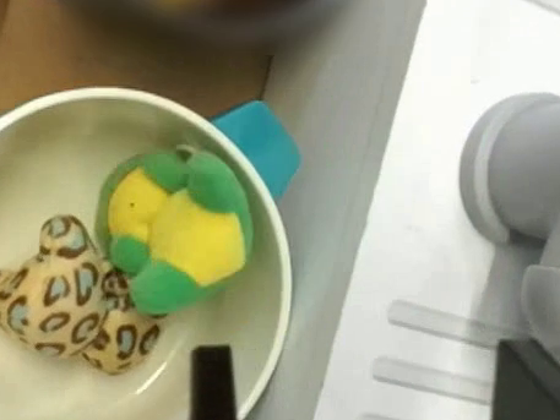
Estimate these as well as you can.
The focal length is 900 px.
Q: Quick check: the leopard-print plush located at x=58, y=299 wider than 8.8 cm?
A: no
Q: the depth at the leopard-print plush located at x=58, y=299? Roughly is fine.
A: 30 cm
